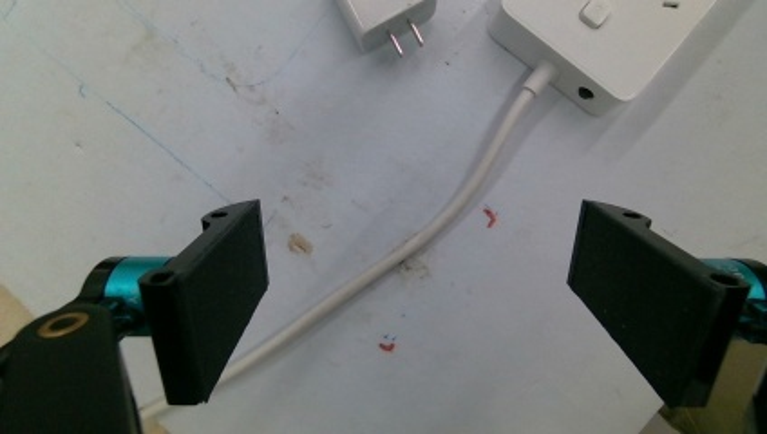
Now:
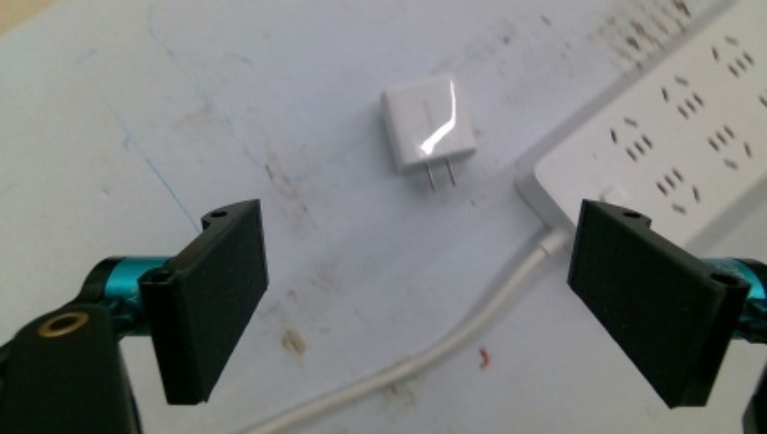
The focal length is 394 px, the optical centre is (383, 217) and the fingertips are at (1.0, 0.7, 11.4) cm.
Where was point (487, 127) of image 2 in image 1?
out of view
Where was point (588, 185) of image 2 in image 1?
[565, 5]
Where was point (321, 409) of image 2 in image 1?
[340, 299]
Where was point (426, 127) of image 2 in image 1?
out of view
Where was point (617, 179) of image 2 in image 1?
out of view
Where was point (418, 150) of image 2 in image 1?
[376, 17]
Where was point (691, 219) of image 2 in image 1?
[686, 13]
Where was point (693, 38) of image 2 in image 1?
out of view
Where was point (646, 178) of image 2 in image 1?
out of view
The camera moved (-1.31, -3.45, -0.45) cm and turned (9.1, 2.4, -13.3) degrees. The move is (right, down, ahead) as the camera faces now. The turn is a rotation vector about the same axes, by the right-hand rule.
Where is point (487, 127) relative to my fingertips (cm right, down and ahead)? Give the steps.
Same point in image 1: out of view, so can't triangulate
Estimated depth: about 25.5 cm
Right of the camera = (x - centre x) * depth / focal length = (487 - 383) * 25.5 / 394 = 6.7 cm
Down from the camera = (y - centre y) * depth / focal length = (127 - 217) * 25.5 / 394 = -5.8 cm
From the fingertips = (right, down, depth) - fingertips = (6.7, -5.8, 25.5) - (1.0, 0.7, 11.4) = (5.7, -6.5, 14.1) cm
If I closed now, would that point be between the fingertips? no
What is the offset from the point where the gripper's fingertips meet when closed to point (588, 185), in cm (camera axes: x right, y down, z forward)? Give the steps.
Same point in image 1: (565, 5)
Lens distortion: small
With the camera's turn undone = (565, 5) rotated by (-9.1, -2.4, 13.3) degrees = (569, 123)
Shift in y = 123 - 185 = -62 px
Pixels from centre = 123 - 217 = -94 px
Depth = (focal length * move down - pixels from centre * move ahead) / shift = (394 * (-3.45) - (-94) * (-0.45)) / (-62) = (-1359.3 - 42.3) / (-62) = -1401.6 / (-62) = 22.6 cm
Right of the camera = (x - centre x) * depth / focal length = (588 - 383) * 22.6 / 394 = 11.8 cm
Down from the camera = (y - centre y) * depth / focal length = (185 - 217) * 22.6 / 394 = -1.8 cm
From the fingertips = (right, down, depth) - fingertips = (11.8, -1.8, 22.6) - (1.0, 0.7, 11.4) = (10.8, -2.5, 11.2) cm
If I closed now, would that point be between the fingertips? no
